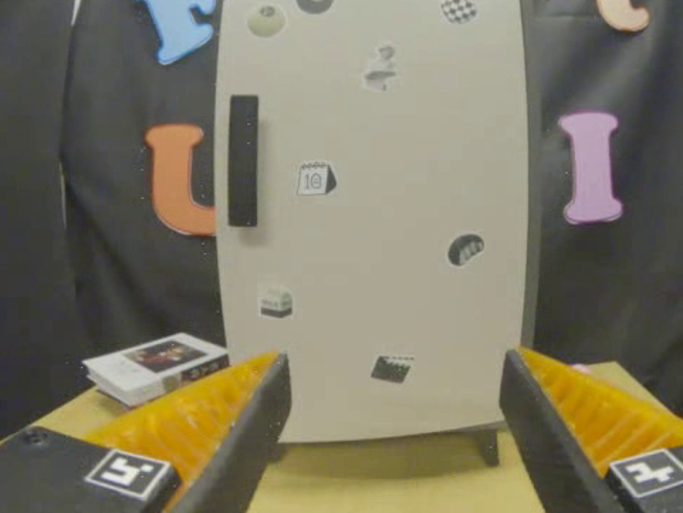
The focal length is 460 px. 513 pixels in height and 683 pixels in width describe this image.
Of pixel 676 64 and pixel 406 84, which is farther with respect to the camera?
pixel 676 64

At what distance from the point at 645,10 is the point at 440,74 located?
0.895 metres

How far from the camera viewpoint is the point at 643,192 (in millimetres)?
960

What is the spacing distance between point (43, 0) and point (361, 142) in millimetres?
1064

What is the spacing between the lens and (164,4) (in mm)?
932

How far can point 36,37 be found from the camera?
2.759 feet

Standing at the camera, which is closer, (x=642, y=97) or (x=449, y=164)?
(x=449, y=164)

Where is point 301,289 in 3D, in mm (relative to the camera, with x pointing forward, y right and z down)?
(497, -43, 42)

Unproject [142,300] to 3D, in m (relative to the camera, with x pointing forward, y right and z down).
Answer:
(1.095, -0.508, 0.147)

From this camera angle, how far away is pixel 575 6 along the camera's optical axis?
86.4cm

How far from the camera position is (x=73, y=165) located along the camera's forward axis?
1034 millimetres

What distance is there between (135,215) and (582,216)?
1.094m

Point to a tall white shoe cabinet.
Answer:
[378, 158]

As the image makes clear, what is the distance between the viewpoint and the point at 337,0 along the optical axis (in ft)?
1.394

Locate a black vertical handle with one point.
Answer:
(243, 161)

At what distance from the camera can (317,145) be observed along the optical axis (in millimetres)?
464

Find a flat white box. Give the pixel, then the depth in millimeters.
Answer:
(158,365), 799 millimeters

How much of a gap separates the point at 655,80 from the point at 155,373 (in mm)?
1343

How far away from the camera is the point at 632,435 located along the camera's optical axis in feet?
0.287

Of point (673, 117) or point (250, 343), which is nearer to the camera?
point (250, 343)
